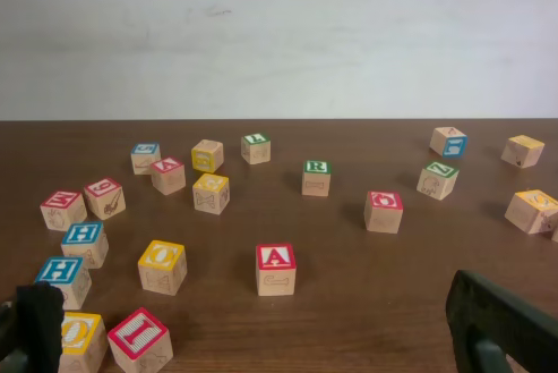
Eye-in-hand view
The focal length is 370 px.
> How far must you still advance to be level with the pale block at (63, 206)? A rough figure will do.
24cm
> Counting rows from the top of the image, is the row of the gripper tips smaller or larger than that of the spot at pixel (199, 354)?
smaller
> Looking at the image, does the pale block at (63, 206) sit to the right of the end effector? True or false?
false
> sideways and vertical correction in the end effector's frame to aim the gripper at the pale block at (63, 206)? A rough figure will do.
left by 18cm and down by 12cm
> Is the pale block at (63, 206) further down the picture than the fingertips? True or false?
false
